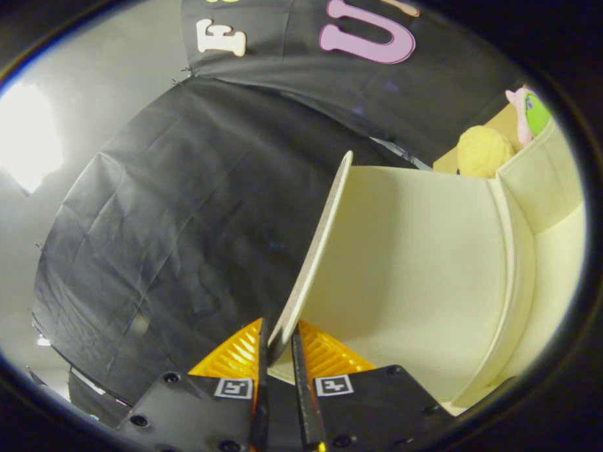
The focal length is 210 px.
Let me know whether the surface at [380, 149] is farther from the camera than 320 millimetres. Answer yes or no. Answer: yes
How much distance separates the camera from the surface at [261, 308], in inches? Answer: I'd estimate 22.1 inches.
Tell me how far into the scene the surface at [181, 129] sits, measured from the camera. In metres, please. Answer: It's roughly 0.651 metres from the lens.
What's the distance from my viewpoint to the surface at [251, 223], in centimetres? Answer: Somewhere near 62.0 centimetres.
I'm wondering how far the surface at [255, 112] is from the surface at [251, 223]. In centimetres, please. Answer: Estimated: 51.9 centimetres.
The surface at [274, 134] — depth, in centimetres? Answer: 70.8 centimetres.
